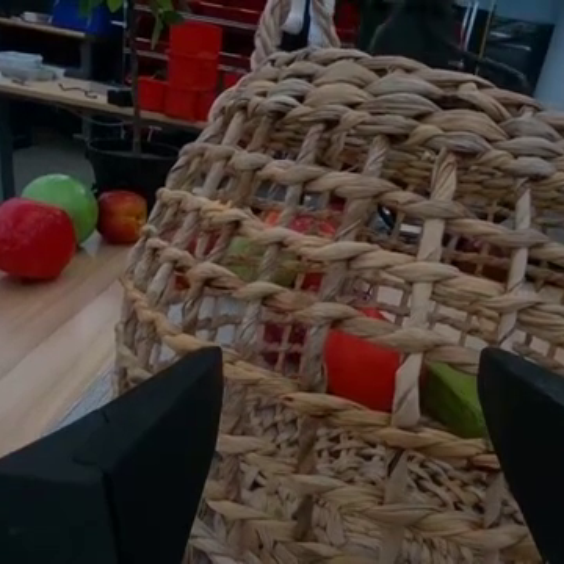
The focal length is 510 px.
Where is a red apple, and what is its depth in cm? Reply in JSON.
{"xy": [119, 204], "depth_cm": 60.3}
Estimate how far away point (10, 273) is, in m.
0.475
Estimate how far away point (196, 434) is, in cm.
8.8
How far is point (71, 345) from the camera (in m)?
0.413
